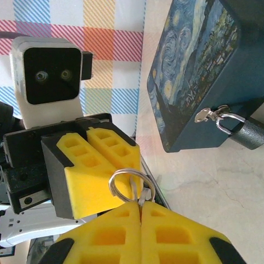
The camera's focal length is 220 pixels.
Question: In this image, is the latch @ column 205, row 115 over 0.4m away from the camera? Return a boolean.
Answer: false

Question: Quick one: depth of point column 2, row 121? I need it in m.
Answer: 0.211m

Question: What's the depth of point column 127, row 53 in this frame? I need it in m.
Answer: 0.663m

